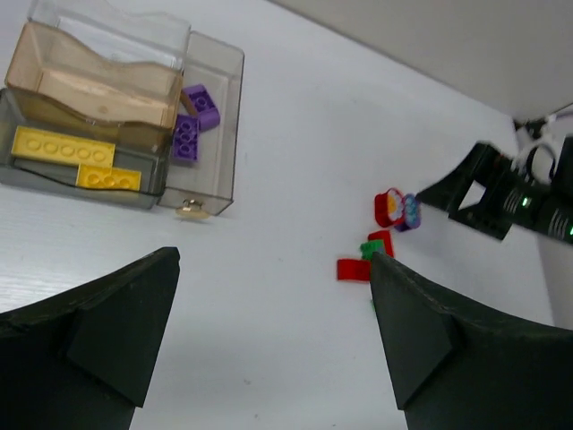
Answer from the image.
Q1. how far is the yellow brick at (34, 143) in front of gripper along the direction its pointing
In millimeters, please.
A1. Something like 214 mm.

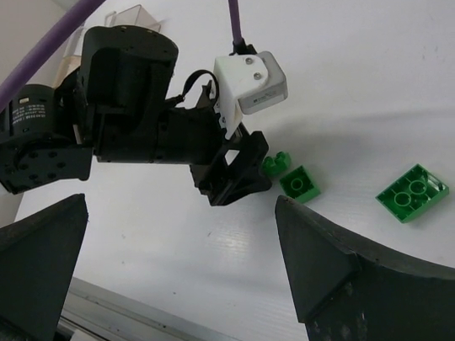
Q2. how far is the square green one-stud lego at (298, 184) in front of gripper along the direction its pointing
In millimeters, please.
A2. Something like 133 mm.

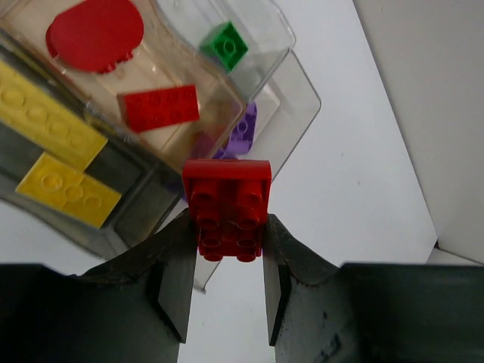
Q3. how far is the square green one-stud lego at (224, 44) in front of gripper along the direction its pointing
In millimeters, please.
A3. Something like 186 mm.

